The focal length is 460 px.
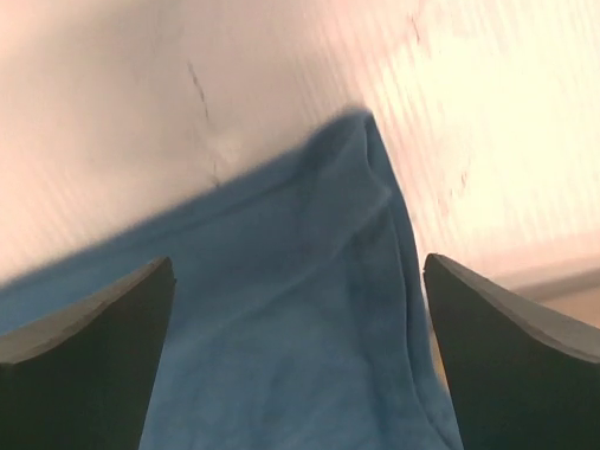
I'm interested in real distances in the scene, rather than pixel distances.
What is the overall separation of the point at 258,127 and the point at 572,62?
0.431ft

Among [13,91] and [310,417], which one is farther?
[310,417]

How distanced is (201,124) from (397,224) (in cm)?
9.4

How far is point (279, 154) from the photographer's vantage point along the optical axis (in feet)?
0.632

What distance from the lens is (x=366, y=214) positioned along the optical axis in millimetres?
202

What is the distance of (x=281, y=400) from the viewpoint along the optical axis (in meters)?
0.237

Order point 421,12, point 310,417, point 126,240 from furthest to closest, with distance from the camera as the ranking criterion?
point 310,417 → point 126,240 → point 421,12

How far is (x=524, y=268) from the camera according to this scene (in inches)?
8.55

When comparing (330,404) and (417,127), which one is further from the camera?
(330,404)

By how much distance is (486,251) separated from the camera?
0.213m

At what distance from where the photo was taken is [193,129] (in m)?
0.188

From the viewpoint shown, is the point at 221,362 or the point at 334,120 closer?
the point at 334,120

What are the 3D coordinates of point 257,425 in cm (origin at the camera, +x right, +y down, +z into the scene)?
(-2.2, 10.5, 24.3)

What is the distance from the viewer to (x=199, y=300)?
0.711 ft

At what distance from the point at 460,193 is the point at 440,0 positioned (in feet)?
0.262

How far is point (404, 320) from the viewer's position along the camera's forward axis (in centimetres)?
20.4

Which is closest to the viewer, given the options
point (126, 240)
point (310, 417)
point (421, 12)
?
point (421, 12)

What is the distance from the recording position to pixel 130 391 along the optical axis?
113mm

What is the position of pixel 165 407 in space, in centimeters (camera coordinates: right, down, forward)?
(-7.0, 9.5, 24.1)

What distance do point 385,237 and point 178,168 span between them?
95 millimetres

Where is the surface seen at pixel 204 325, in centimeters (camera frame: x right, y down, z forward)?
(-4.6, 4.7, 22.1)

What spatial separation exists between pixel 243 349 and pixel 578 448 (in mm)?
174

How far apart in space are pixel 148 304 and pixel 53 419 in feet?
0.159
